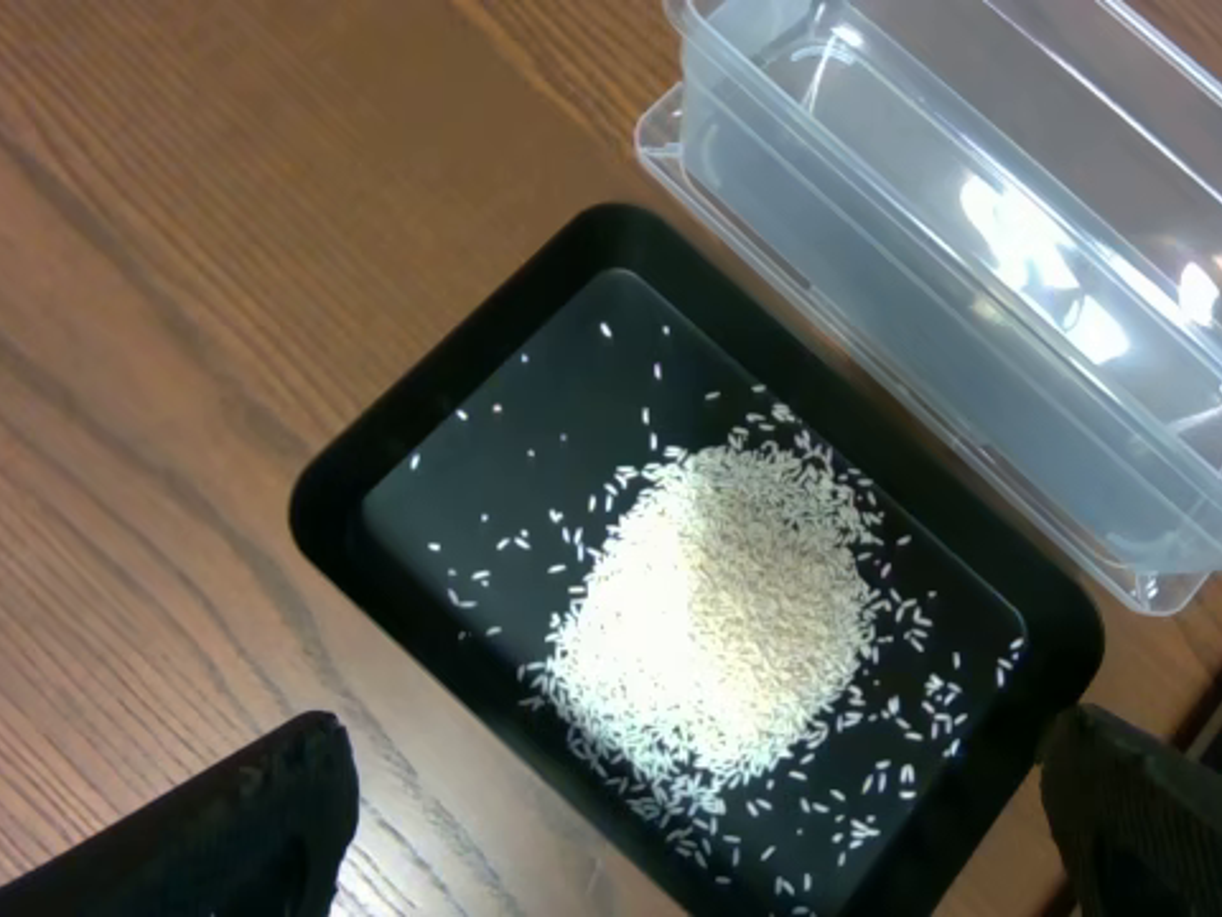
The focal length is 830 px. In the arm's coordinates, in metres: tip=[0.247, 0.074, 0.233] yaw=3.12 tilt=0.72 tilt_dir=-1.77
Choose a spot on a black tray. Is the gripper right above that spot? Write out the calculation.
Black tray: at (553, 355)
Going straight down, the gripper lands at: (600, 694)
Offset right in the image: about -0.025 m
Offset up in the image: about 0.140 m
Image right, in the arm's axes = (cos(yaw), sin(yaw)) = (cos(3.12), sin(3.12)) = (-1.000, 0.022)
Image up, in the arm's axes = (-sin(yaw), cos(yaw)) = (-0.022, -1.000)
Move = offset right * image right + offset up * image up = -0.025 * (-1.000, 0.022) + 0.140 * (-0.022, -1.000) = (0.022, -0.141) m
Target = tip + move = (0.247, 0.074) + (0.022, -0.141) = (0.269, -0.067) m
Length of the move = sqrt(0.022^2 + (-0.141)^2) = 0.143 m
Lined up (within 0.02 m)? 0.143 >= 0.02, so no
